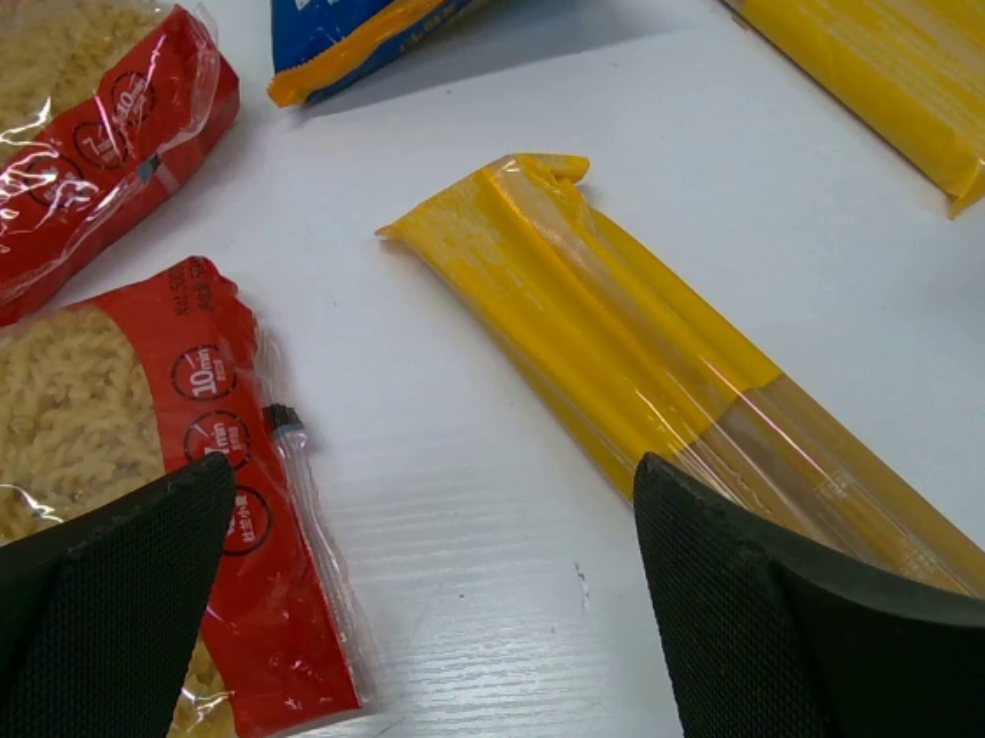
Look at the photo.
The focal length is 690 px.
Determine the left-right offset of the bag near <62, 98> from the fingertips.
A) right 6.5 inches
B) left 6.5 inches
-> B
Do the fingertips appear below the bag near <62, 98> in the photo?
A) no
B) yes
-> B
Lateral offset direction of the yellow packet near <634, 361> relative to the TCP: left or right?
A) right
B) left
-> A
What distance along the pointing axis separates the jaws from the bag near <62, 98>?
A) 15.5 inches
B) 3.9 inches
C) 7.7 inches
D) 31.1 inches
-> C
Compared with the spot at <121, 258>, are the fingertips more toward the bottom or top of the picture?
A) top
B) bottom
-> B
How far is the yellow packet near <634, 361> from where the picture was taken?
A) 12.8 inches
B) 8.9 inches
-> B
